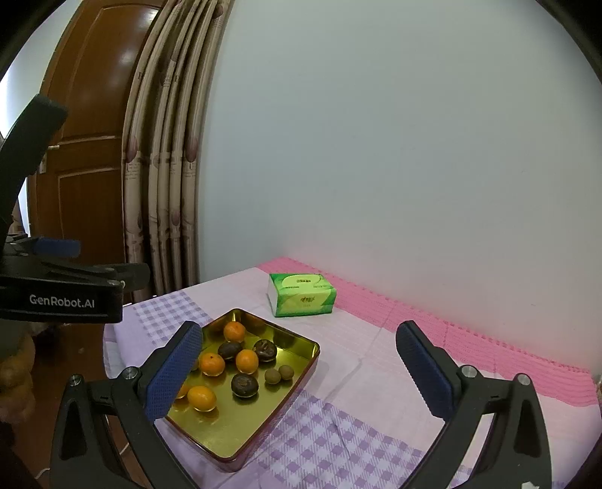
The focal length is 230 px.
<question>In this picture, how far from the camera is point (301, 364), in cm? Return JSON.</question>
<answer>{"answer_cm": 35.9}</answer>
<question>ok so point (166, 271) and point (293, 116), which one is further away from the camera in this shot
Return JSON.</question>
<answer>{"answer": "point (166, 271)"}</answer>
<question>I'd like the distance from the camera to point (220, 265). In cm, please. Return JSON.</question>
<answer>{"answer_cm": 112.8}</answer>
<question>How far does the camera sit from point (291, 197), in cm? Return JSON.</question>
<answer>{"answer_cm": 76.6}</answer>
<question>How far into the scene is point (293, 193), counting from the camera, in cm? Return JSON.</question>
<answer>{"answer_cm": 75.8}</answer>
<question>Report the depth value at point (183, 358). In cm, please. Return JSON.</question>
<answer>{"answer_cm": 8.2}</answer>
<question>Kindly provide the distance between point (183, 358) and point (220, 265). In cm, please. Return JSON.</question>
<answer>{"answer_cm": 110.3}</answer>
